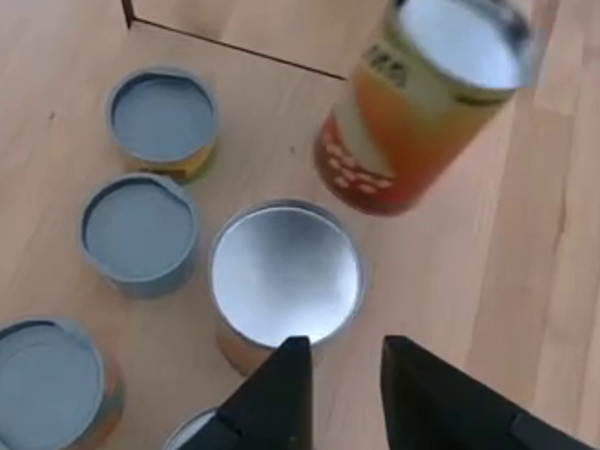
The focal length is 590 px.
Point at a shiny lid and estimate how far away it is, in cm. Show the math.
Pixel: (287, 263)
Opposite edges: (210, 280), (361, 266)
Size in the image = √((361 − 210)² + (280 − 266)²) = 152 px
Actual size ≈ 6.5 cm
Distance = focal length × actual size / size in the image = 590 × 6.5 / 152 = 25.2 cm
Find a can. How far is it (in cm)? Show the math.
Pixel: (436, 77)
Opposite edges: (369, 49), (469, 140)
Size in the image = √((469 − 369)² + (140 − 49)²) = 135 px
Actual size ≈ 5.7 cm
Distance = focal length × actual size / size in the image = 590 × 5.7 / 135 = 24.9 cm
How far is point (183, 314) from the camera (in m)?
0.34
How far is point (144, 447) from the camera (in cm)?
31.6
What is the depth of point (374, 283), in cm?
40.4
